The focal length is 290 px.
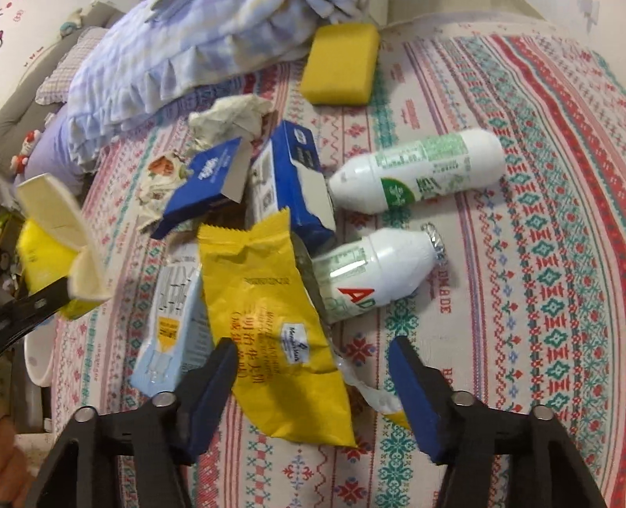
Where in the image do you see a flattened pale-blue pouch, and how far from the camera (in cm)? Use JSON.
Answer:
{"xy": [172, 324], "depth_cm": 16.9}

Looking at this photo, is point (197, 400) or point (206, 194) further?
point (206, 194)

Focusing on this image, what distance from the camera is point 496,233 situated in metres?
0.155

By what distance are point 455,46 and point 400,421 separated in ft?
1.178

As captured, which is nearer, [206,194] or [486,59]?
[206,194]

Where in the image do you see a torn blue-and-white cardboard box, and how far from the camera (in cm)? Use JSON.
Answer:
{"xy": [289, 183], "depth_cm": 15.8}

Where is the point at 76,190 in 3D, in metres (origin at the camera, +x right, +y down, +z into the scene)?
(-1.000, -0.308, 0.889)

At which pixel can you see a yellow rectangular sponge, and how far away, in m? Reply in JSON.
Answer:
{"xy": [340, 64], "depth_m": 0.221}

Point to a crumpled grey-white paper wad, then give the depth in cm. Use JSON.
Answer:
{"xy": [231, 117], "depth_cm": 23.4}

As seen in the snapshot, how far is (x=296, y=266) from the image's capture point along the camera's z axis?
129mm

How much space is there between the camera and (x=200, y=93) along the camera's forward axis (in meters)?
0.336

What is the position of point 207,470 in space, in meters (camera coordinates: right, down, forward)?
(-0.076, 0.144, 0.157)

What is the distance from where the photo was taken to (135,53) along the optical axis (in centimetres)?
27.5

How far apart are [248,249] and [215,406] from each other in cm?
8.1

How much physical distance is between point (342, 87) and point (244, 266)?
0.602 ft

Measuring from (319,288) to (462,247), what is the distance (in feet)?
0.294

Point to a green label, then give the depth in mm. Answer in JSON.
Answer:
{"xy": [423, 172], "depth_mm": 153}

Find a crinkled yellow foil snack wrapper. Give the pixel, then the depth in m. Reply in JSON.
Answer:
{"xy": [270, 312], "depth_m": 0.132}

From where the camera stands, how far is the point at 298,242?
0.451 feet

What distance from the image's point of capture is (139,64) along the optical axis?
281 mm

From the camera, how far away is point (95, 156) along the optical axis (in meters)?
0.455

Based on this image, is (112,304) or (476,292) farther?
(112,304)

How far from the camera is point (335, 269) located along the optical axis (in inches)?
5.80
